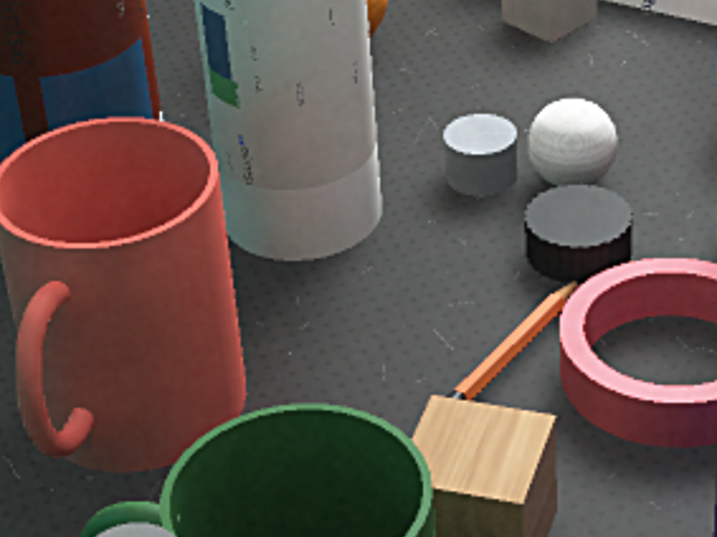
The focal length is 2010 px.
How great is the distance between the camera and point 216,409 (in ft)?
2.724

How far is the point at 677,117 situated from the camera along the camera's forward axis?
100.8 centimetres

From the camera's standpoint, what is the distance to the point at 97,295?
0.772 metres

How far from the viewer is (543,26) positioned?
3.514 feet

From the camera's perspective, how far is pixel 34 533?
0.803 m

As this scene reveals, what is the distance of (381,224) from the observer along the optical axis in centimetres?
95.3

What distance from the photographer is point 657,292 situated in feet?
2.873

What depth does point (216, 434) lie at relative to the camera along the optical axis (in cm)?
69.6
